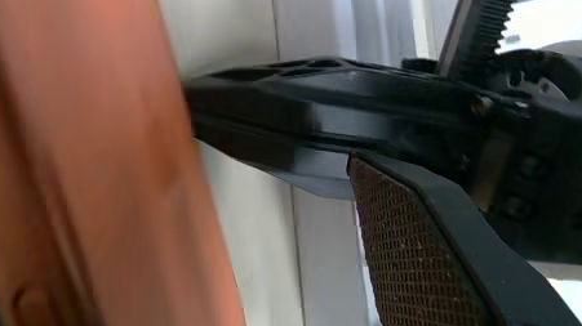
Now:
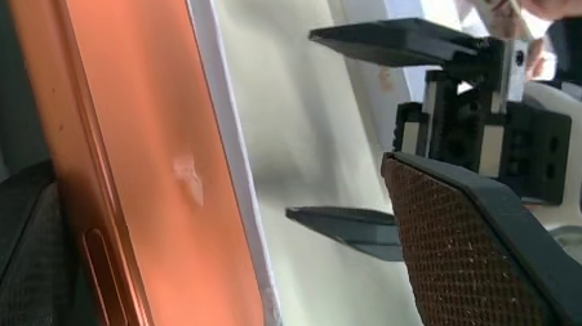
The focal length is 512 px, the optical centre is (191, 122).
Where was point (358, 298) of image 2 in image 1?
hidden
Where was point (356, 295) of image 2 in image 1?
hidden
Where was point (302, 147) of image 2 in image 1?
hidden
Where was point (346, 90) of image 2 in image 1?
hidden
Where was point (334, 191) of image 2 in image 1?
hidden
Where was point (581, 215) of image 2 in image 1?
out of view
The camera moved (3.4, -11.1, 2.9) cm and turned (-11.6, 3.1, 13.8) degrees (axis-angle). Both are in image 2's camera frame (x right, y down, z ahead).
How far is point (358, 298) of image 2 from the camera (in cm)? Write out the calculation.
In image 1: hidden, so can't triangulate
Estimated depth ~ 26.8 cm
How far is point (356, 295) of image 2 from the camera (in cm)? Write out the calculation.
In image 1: hidden, so can't triangulate
Estimated depth ~ 26.7 cm
